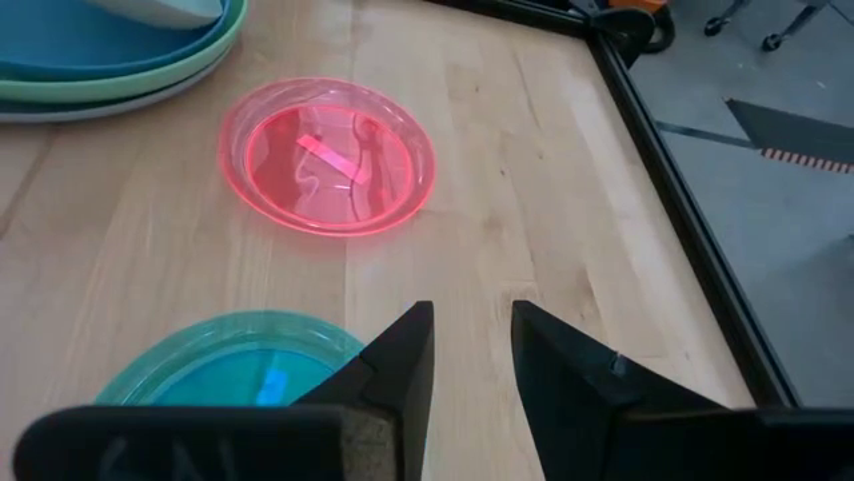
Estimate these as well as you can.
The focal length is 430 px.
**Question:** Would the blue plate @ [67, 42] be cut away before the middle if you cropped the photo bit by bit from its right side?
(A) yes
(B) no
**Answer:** B

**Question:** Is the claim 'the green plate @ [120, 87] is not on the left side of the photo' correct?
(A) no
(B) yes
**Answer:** A

